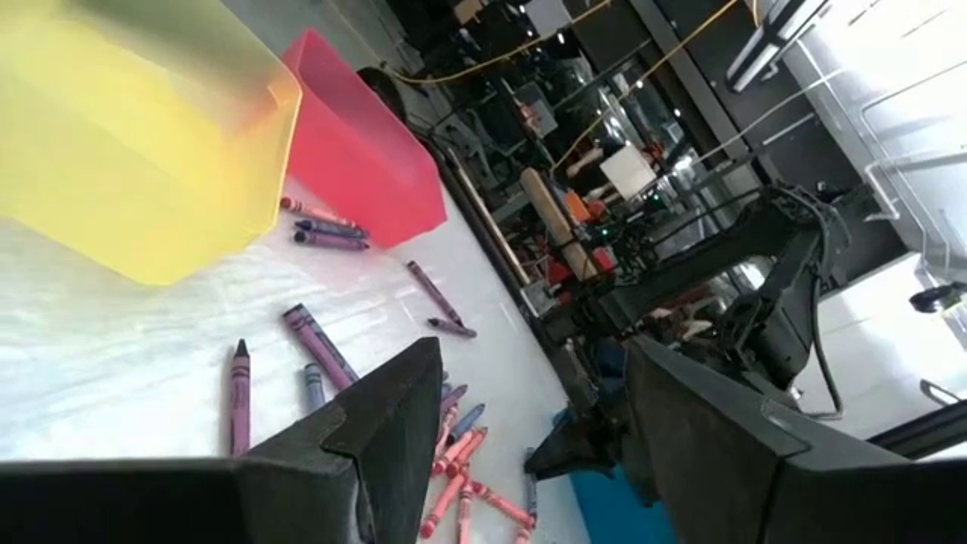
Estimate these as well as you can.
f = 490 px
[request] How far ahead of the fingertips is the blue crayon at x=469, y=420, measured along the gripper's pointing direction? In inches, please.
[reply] 10.7 in
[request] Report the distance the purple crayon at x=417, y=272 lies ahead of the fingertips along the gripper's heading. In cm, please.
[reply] 39.9 cm
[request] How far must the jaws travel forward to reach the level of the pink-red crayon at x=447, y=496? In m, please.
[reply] 0.178 m
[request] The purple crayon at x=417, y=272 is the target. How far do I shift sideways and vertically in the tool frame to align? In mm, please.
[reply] left 86 mm and down 119 mm
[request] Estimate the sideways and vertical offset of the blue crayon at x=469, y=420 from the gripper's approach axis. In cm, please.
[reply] left 2.8 cm and down 21.6 cm
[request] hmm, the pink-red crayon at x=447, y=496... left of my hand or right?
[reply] left
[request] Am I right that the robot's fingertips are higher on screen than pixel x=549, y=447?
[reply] yes
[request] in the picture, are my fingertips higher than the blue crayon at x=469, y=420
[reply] yes
